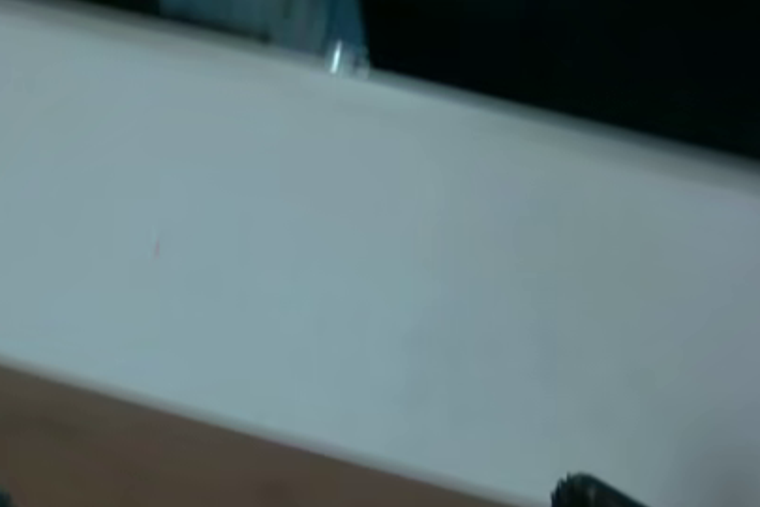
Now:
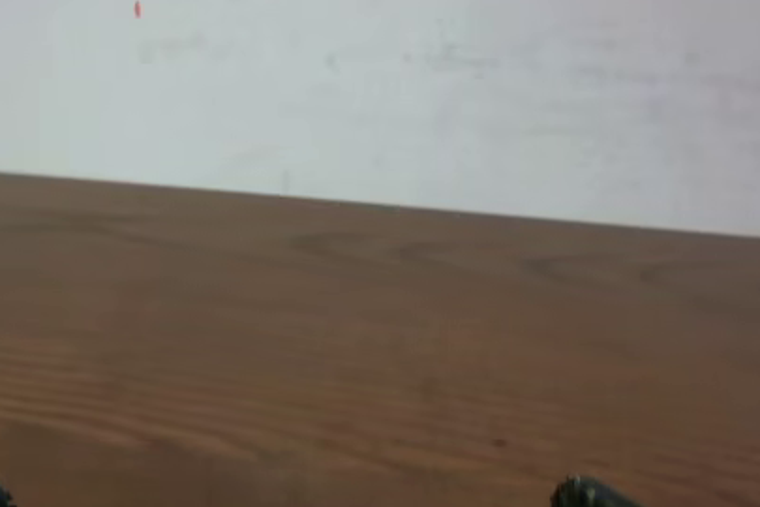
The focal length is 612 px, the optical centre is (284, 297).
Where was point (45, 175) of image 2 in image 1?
[33, 375]
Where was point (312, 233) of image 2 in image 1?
[274, 487]
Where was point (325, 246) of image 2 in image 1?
[284, 504]
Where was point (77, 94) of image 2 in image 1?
[85, 312]
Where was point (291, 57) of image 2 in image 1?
[284, 321]
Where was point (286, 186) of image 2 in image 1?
[257, 431]
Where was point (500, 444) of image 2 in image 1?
out of view
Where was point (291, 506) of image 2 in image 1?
out of view
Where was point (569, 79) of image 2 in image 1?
[523, 388]
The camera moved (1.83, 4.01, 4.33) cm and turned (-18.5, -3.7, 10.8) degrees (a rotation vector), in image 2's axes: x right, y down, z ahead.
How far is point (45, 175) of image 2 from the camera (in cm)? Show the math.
Match in image 1: (33, 375)
Lens distortion: small
Without the rotation = (33, 375) rotated by (18.5, 3.7, -10.8) degrees = (78, 219)
Parallax in y = 219 − 175 = 44 px
Pixels from centre = 219 − 297 = -78 px
Depth = (focal length × move down − pixels from centre × move ahead) / parallax = (612 × 4.01 − (-78) × 4.33) / 44 = (2454.12 − (-337.74)) / 44 = 2791.86 / 44 = 63.5 cm
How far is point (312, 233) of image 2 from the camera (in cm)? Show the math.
Match in image 1: (274, 487)
Lens distortion: small
Without the rotation = (274, 487) rotated by (18.5, 3.7, -10.8) degrees = (329, 280)
Parallax in y = 280 − 233 = 47 px
Pixels from centre = 280 − 297 = -17 px
Depth = (focal length × move down − pixels from centre × move ahead) / parallax = (612 × 4.01 − (-17) × 4.33) / 47 = (2454.12 − (-73.61)) / 47 = 2527.73 / 47 = 53.8 cm
